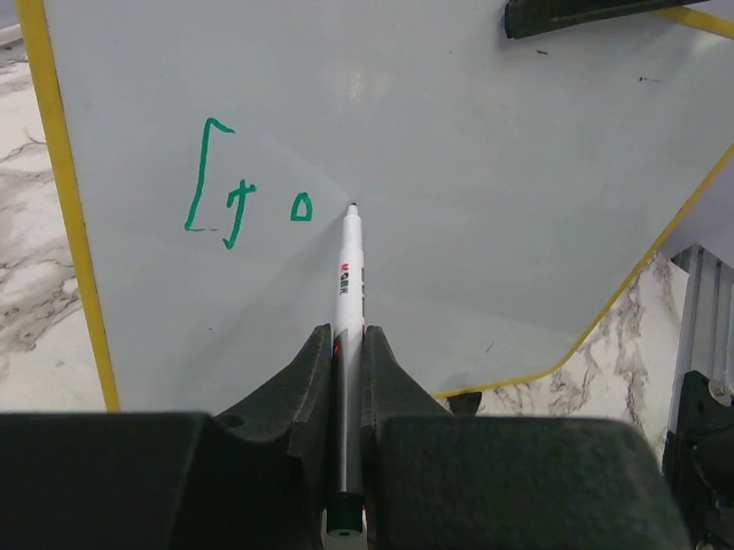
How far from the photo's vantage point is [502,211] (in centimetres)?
23.6

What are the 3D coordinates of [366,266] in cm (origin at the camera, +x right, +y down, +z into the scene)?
(-0.2, -0.7, 22.8)

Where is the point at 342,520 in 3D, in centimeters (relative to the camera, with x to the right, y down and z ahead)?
(-0.5, 4.5, 8.4)

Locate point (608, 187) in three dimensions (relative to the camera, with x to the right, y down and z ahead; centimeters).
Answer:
(13.4, -5.3, 25.2)

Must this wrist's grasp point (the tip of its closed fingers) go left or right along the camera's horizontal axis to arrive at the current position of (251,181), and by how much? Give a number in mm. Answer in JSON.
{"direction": "left", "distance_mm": 40}

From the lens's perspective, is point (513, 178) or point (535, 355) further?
point (535, 355)

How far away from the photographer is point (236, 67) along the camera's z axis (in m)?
0.146

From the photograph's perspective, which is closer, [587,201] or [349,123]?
[349,123]

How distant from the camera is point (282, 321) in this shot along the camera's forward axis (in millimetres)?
234

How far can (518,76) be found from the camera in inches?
7.26

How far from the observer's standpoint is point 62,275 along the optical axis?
323 millimetres

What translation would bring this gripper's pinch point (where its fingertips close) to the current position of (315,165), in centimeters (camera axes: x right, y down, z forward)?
(-1.5, -6.5, 3.1)

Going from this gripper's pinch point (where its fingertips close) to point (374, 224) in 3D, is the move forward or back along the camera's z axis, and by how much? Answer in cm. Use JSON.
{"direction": "forward", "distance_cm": 6.2}

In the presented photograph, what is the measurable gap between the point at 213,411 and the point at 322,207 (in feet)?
0.483

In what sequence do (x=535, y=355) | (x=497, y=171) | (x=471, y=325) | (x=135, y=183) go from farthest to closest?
1. (x=535, y=355)
2. (x=471, y=325)
3. (x=497, y=171)
4. (x=135, y=183)

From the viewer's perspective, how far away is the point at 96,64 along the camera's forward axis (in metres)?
0.132

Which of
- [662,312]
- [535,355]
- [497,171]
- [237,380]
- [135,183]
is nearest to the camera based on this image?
[135,183]

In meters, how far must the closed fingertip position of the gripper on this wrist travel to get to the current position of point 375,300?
0.099

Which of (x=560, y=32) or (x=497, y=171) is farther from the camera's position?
(x=497, y=171)

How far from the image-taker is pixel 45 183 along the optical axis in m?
0.353

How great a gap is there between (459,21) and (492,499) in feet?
0.562

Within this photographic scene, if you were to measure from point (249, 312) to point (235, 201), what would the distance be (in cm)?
6.4

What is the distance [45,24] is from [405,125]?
0.119m

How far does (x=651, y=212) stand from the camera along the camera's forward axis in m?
0.284

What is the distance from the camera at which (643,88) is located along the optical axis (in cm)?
21.2

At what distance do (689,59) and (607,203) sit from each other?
0.261 feet
